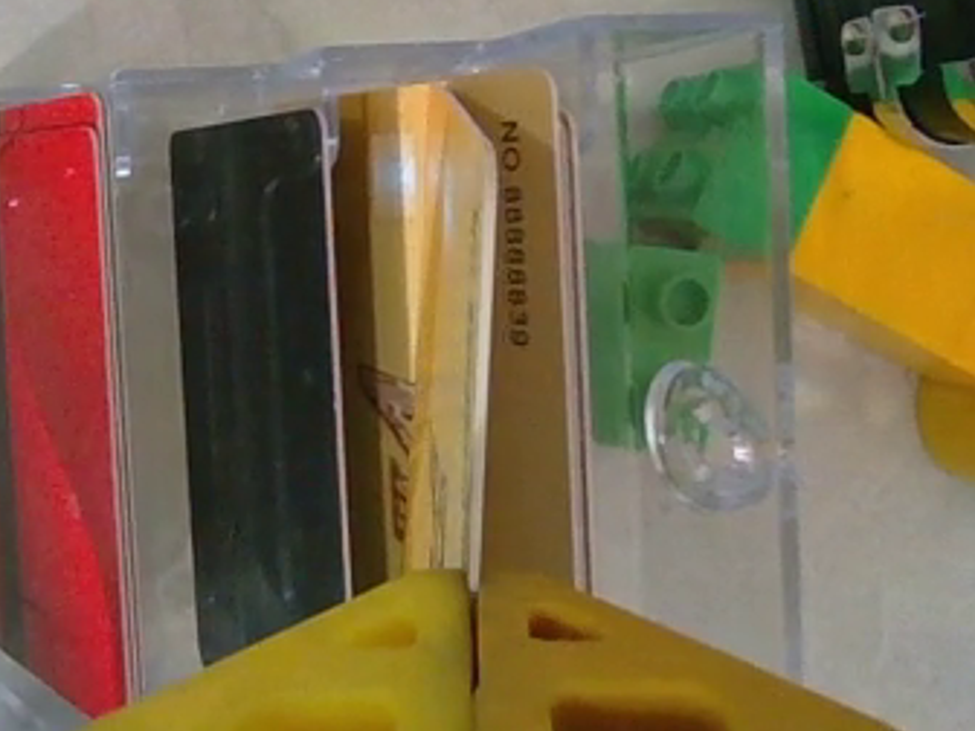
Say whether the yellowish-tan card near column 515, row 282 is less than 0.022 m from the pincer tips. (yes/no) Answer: no
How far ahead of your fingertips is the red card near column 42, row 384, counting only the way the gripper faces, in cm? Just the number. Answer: 7.1
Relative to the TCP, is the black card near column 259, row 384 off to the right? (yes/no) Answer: no
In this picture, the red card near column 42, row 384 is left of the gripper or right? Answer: left
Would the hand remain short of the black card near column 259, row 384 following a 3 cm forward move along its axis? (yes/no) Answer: yes
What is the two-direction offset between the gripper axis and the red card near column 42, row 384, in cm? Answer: 6.3 left, 2.4 down
